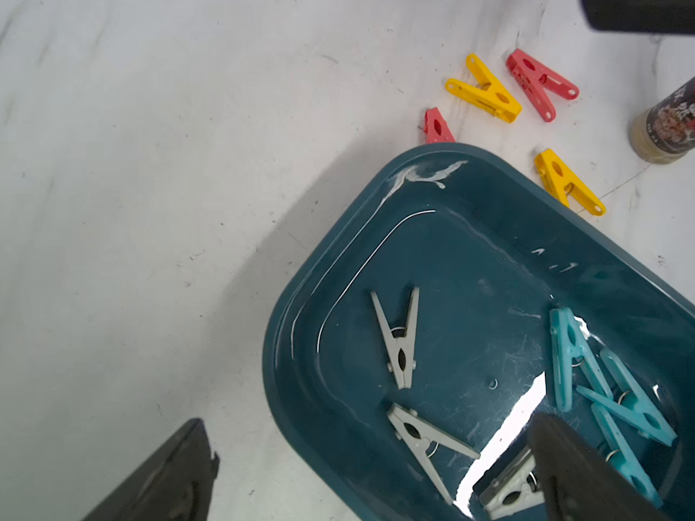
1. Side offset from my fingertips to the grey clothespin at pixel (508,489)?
Approximately 83 mm to the right.
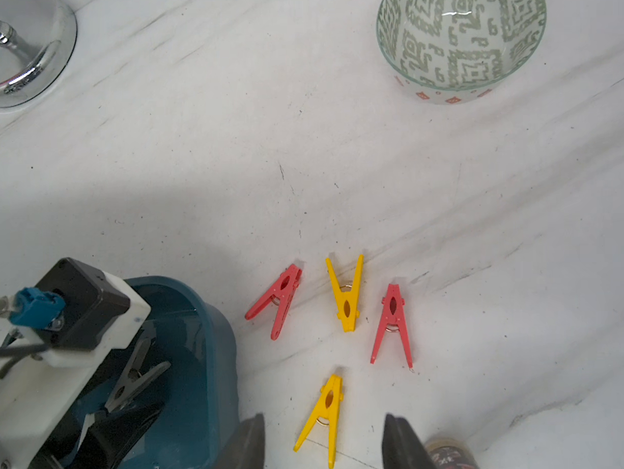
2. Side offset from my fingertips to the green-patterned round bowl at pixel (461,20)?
Approximately 116 mm to the right.
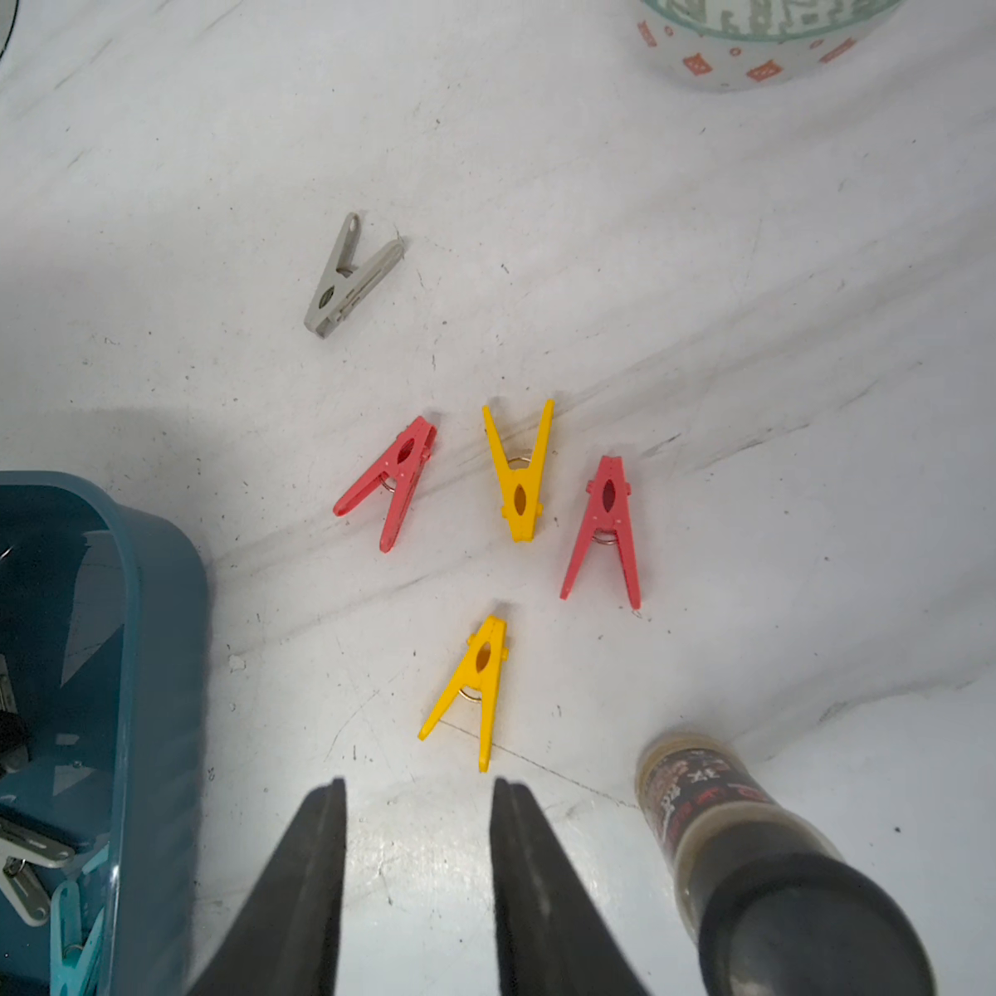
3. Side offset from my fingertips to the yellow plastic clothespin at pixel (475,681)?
Approximately 20 mm to the right.
